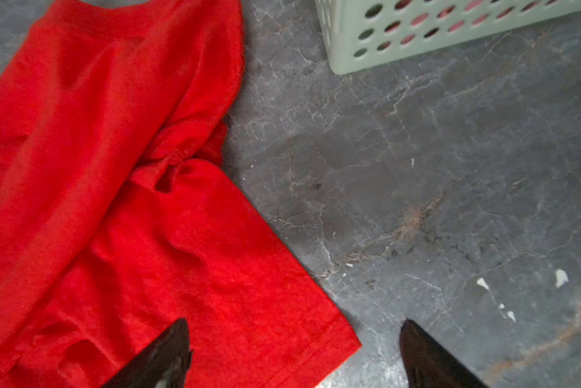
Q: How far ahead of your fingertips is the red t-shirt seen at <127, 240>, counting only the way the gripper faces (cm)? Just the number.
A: 7.3
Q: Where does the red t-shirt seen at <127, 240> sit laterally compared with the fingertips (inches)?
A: left 4.6
